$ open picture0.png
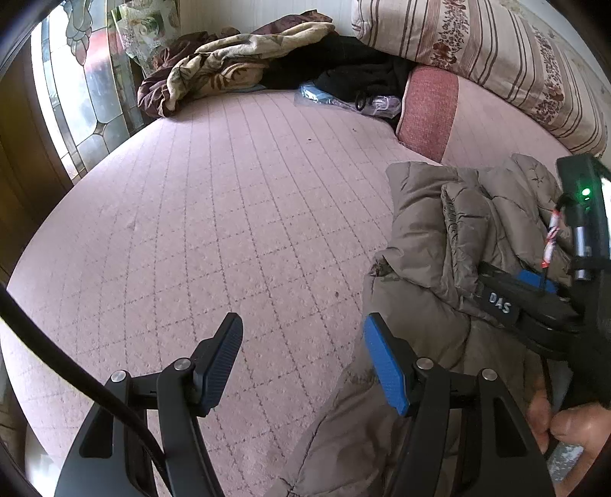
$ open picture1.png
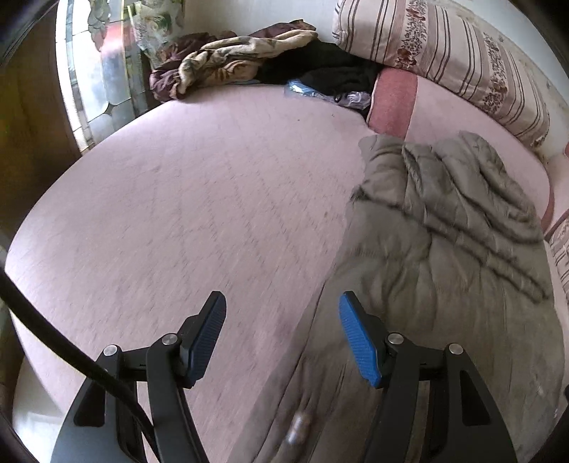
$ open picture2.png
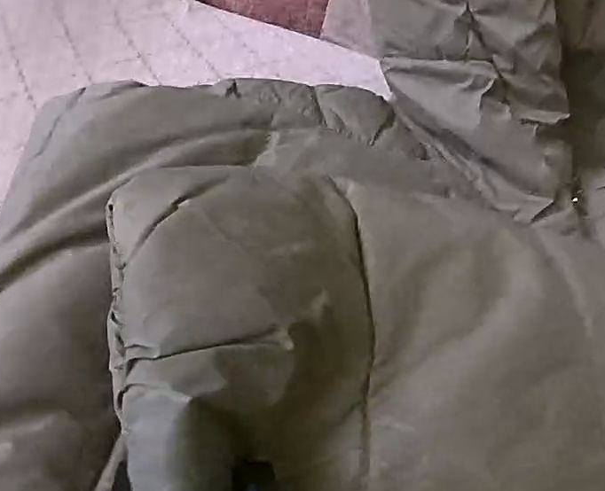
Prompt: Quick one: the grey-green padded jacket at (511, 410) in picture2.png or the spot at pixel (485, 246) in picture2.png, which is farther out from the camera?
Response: The spot at pixel (485, 246) in picture2.png

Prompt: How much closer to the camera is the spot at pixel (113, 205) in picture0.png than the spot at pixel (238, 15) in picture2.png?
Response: 10.9 centimetres

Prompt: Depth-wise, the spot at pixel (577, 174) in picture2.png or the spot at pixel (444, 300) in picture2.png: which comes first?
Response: The spot at pixel (444, 300) in picture2.png

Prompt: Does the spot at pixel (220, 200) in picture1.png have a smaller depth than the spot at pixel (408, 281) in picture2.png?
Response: No

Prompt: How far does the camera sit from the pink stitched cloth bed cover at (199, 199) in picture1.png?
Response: 23.6 centimetres

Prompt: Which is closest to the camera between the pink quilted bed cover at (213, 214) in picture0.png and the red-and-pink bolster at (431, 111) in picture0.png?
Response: The pink quilted bed cover

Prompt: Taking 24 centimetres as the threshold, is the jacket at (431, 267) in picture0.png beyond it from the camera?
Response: No

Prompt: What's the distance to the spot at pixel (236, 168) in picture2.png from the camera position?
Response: 13.4 centimetres

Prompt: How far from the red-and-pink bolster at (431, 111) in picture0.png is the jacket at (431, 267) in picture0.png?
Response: 39.9 centimetres

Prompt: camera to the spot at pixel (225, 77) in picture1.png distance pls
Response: 48.6 centimetres

